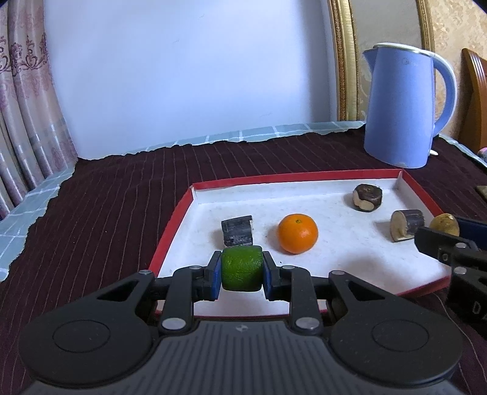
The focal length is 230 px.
Listing the blue electric kettle and the orange fruit near [296, 229] by position from left to right, someone accidentally reversed the order. Which ended up last, the blue electric kettle or the orange fruit near [296, 229]?
The orange fruit.
If you listed the objects in the order a Hebrew reader scans a line, which comes first, the orange fruit near [296, 229] or the blue electric kettle?
The blue electric kettle.
If a background remover erased everything farther away than the nearer of the blue electric kettle and the cut dark cylinder near [404, 221], would the blue electric kettle be erased?
Yes.
